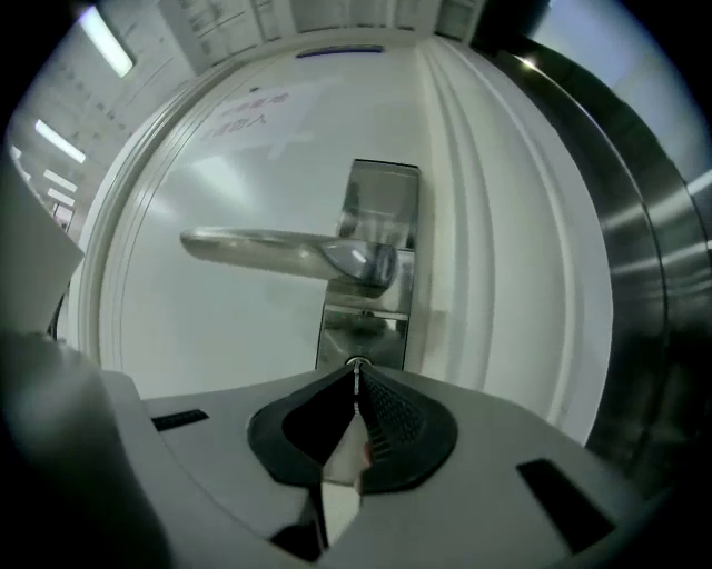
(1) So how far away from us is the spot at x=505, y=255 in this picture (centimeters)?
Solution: 9.7 centimeters
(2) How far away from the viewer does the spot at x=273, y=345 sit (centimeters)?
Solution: 13.2 centimeters
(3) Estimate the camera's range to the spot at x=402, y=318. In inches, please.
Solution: 4.7 inches
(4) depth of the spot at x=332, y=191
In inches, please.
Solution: 6.0 inches
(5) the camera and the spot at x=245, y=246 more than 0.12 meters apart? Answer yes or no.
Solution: no
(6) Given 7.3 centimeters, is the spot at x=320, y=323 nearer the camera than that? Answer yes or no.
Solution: no
